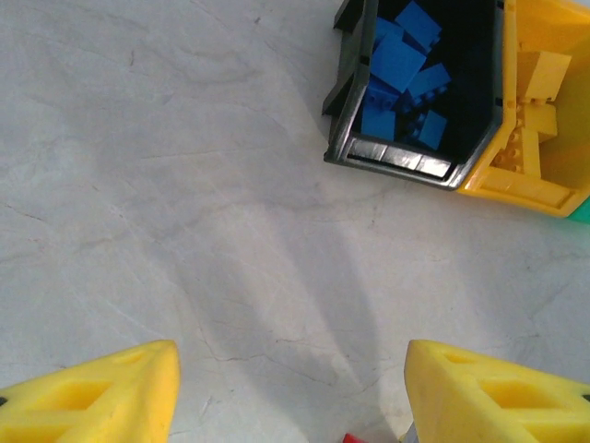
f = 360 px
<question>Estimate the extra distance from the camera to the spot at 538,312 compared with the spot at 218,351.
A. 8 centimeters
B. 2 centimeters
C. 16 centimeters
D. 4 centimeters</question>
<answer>A.</answer>
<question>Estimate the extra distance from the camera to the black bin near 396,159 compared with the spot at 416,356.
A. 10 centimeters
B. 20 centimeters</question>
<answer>B.</answer>
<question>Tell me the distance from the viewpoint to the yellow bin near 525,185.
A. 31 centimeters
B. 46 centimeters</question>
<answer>A.</answer>
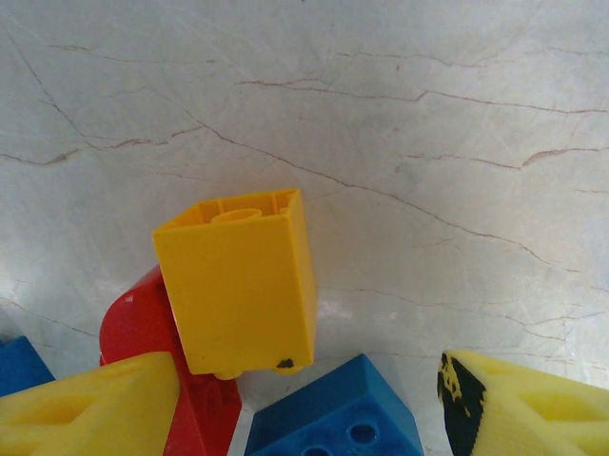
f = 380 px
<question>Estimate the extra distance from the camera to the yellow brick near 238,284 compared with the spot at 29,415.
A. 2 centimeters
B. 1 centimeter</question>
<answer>A.</answer>
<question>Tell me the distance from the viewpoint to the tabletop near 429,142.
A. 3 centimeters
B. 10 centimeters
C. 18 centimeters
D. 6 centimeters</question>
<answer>B.</answer>
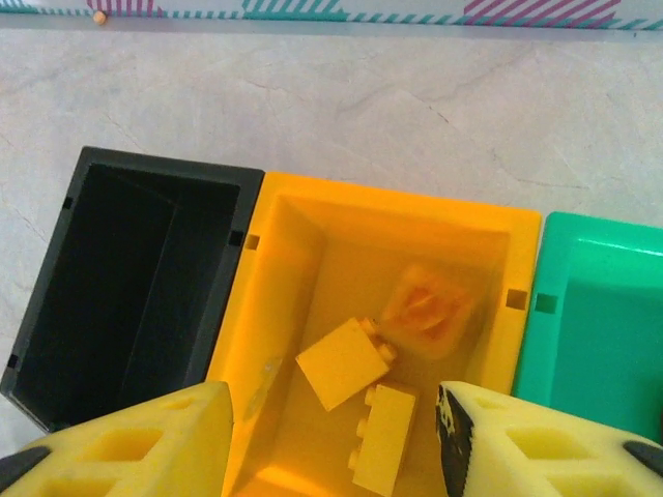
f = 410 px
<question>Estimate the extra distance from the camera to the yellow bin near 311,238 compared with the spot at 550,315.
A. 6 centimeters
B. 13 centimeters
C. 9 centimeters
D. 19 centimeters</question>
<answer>C.</answer>
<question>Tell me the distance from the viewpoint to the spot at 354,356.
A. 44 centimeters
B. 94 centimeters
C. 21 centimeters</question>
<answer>C.</answer>
